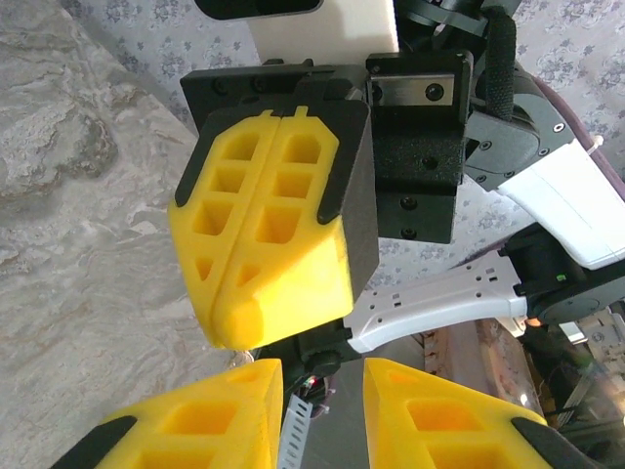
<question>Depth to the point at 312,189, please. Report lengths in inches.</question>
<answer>Around 3.8 inches</answer>
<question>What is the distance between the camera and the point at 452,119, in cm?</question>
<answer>Around 12.8 centimeters</answer>
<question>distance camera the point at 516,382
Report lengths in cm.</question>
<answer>Around 71.9 centimeters</answer>
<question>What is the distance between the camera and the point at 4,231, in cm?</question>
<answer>Around 37.1 centimeters</answer>
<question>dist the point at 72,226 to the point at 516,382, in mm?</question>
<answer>Around 770 millimeters</answer>
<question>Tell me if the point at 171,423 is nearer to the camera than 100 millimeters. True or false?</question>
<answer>True</answer>
